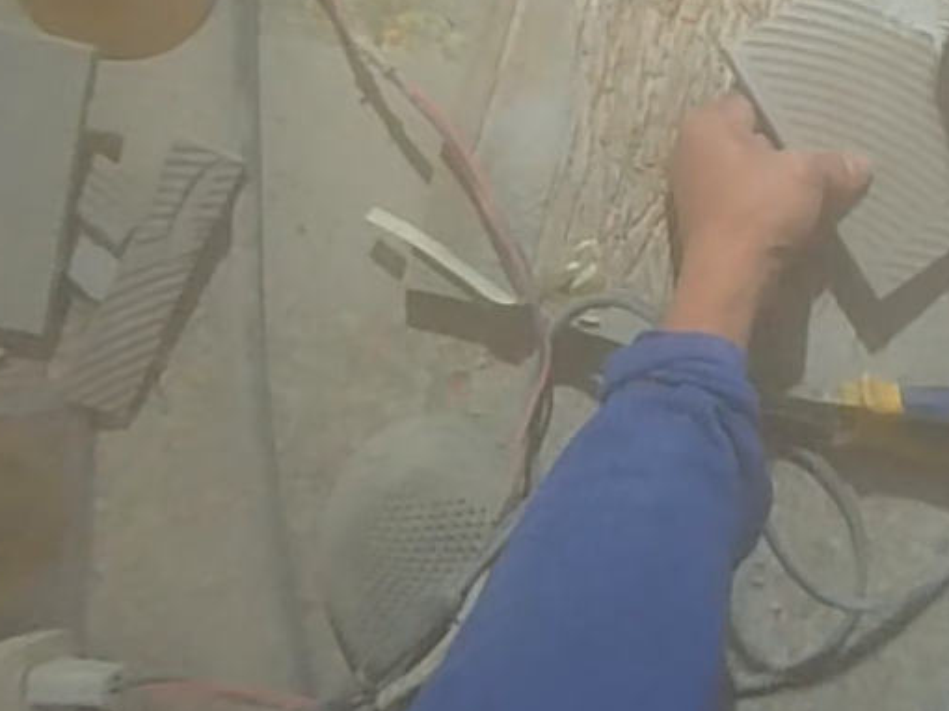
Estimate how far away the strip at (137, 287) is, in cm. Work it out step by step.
Edge pixels: (224, 154), (87, 419)
True size ≈ 15.1 cm
Apparent size = √((224 - 87)² + (419 - 154)²) = 298 px
Focal length ≈ 1040 px
Distance from the camera = focal length · true size / apparent size = 1040 · 15.1 / 298 = 52.7 cm
